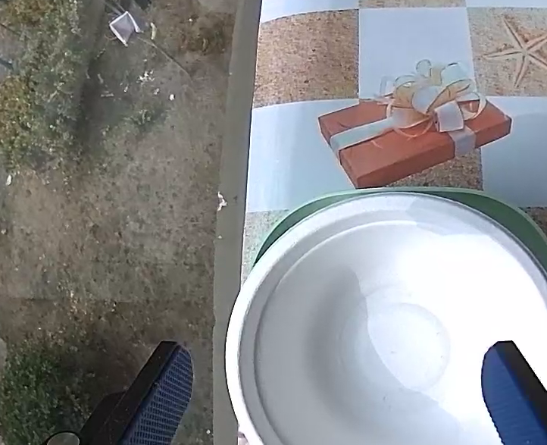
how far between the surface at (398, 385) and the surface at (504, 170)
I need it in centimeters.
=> Approximately 11.9 centimeters.
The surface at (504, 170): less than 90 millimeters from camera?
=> no
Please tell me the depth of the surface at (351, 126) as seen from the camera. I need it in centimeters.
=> Its depth is about 24.1 centimeters.
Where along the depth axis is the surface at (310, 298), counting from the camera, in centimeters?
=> Around 18.9 centimeters.
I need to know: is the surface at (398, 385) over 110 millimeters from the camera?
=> yes
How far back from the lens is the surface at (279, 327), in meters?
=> It's 0.186 meters away.
